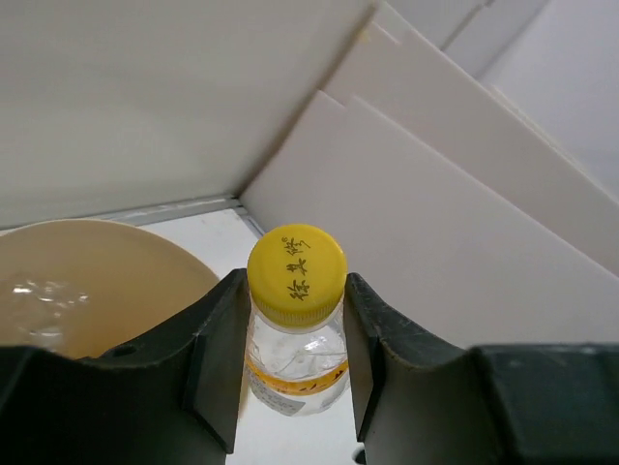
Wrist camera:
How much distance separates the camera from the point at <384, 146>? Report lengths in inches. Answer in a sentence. Along the camera's viewing axis, the point at <384, 146> is 32 inches out.
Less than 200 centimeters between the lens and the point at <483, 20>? Yes
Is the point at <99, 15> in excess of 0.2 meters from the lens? Yes
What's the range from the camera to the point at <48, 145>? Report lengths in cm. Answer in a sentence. The point at <48, 145> appears at a camera distance of 51 centimeters.
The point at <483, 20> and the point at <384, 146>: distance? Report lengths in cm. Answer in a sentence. The point at <483, 20> and the point at <384, 146> are 83 centimeters apart.
